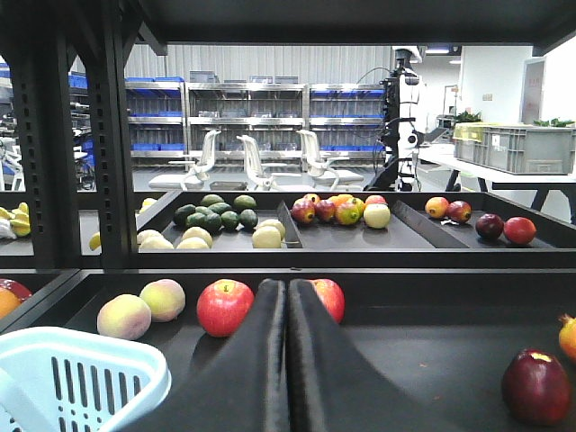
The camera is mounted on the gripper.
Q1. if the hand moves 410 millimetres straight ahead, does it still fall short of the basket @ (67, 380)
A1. no

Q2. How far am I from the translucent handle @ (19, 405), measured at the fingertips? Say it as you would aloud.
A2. four hundred nineteen millimetres

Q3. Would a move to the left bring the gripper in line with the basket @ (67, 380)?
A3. yes

